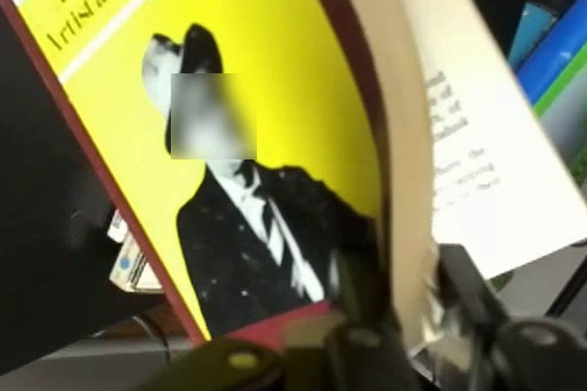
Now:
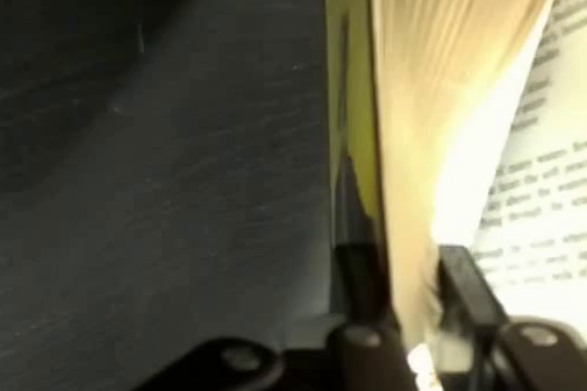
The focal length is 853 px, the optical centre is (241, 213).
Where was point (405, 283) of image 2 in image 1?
moved
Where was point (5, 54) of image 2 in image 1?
out of view
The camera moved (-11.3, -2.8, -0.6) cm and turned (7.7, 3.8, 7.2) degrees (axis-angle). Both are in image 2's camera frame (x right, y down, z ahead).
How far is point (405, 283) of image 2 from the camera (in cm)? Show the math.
In image 1: it moved, so can't triangulate
Depth by eye ≈ 14.9 cm
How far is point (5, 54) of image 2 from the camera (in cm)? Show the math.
In image 1: out of view, so can't triangulate
Depth by eye ≈ 21.2 cm
